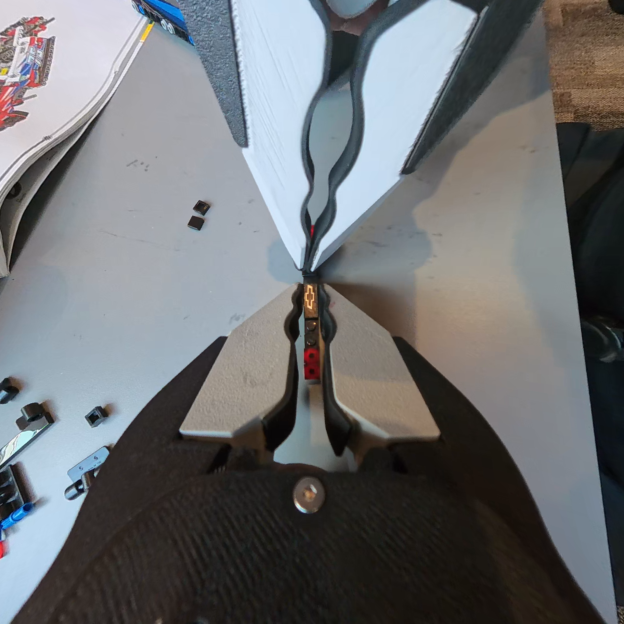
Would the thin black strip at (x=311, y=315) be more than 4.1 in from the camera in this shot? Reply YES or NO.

YES

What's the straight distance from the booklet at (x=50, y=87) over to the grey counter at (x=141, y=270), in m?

Somewhere around 0.187 m.

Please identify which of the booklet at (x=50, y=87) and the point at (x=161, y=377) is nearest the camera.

The point at (x=161, y=377), I think.

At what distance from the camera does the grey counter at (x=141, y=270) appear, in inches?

Maybe 6.6 in.

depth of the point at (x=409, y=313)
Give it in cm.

The depth is 14.7 cm.

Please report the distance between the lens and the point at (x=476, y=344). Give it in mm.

Estimated at 140 mm.

